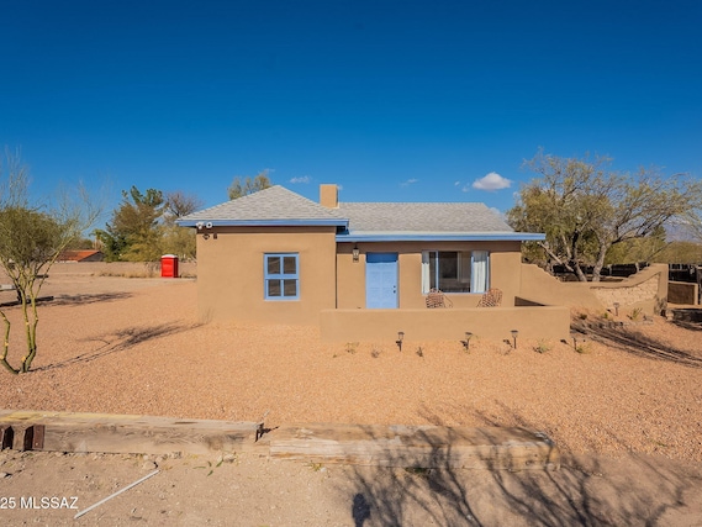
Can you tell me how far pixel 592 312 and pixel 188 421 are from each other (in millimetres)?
12678

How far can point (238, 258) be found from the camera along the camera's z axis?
10937mm

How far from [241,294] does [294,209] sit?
8.75 ft

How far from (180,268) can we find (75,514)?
1388 inches

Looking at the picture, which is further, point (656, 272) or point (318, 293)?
point (656, 272)

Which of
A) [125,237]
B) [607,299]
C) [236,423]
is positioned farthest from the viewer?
[125,237]

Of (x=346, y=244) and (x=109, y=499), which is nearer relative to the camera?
(x=109, y=499)

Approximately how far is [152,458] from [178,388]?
90.1 inches

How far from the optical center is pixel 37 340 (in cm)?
939

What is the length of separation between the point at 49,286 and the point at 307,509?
2647 centimetres

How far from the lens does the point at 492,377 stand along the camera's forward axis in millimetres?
6805

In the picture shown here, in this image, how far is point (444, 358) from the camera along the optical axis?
791 centimetres

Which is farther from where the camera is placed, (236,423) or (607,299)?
(607,299)

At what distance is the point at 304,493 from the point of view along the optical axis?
3486 millimetres

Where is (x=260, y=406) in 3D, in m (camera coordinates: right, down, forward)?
(-1.18, 1.89, 5.53)

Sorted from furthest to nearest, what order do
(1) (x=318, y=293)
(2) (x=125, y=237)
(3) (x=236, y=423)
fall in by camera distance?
(2) (x=125, y=237), (1) (x=318, y=293), (3) (x=236, y=423)

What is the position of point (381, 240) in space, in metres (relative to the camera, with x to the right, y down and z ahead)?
(0.88, -0.66, 11.76)

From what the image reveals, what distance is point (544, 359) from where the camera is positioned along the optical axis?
7.84 metres

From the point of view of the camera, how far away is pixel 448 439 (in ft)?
12.9

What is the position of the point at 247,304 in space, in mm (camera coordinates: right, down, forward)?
(-2693, 1063, 10944)

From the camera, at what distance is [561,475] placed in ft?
12.3

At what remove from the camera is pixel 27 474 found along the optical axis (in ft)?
12.5

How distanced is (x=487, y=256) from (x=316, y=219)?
18.0ft
